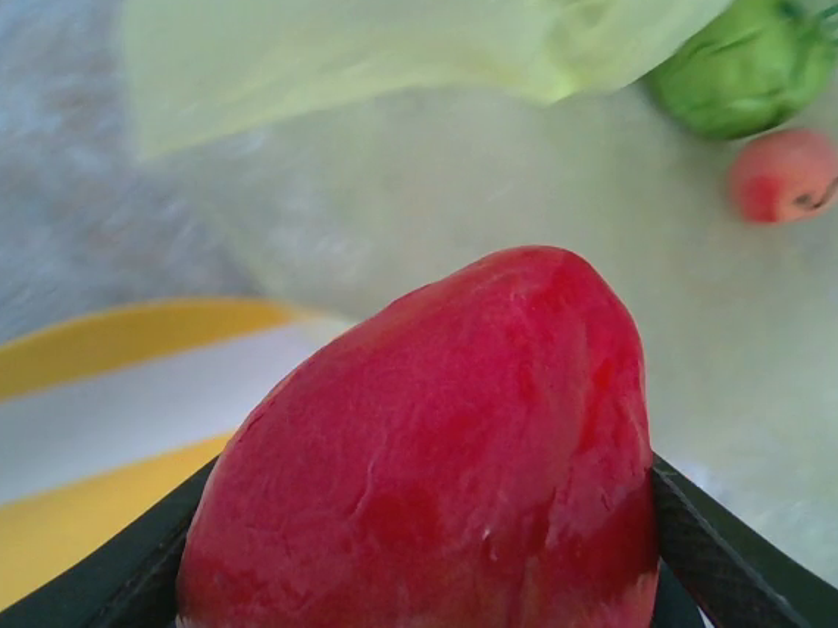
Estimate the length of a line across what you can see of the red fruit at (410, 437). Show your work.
Real size ≈ 5.7 cm
Edge pixels: (234, 437), (649, 437)
Apparent size = 649 - 234 = 415 px
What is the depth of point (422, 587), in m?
0.060
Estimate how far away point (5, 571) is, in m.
0.158
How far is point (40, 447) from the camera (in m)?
0.165
